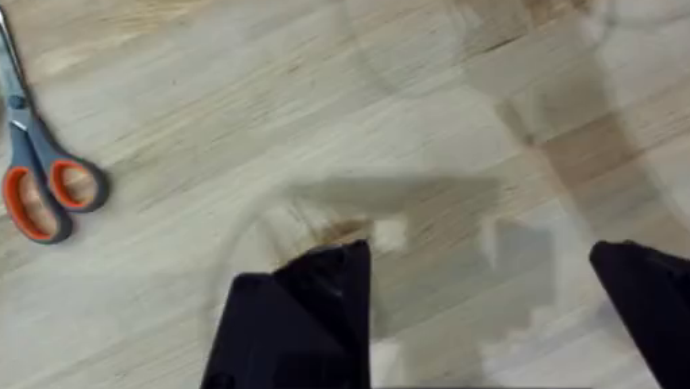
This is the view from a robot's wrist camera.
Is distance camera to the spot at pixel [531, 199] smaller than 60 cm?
Yes.
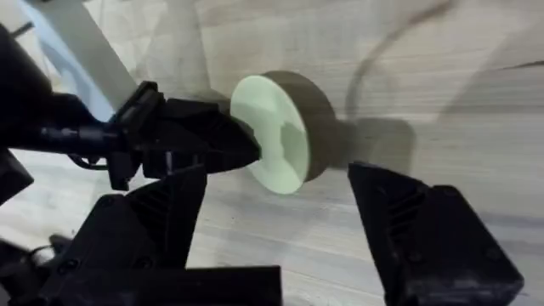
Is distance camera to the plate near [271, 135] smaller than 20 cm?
No.
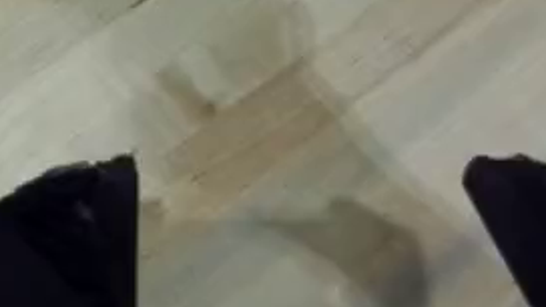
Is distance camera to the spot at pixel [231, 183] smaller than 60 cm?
Yes.
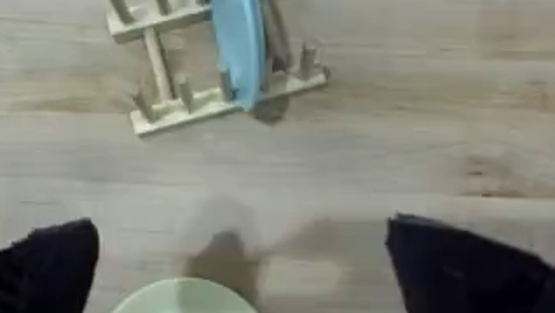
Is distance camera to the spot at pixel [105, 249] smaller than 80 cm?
Yes.
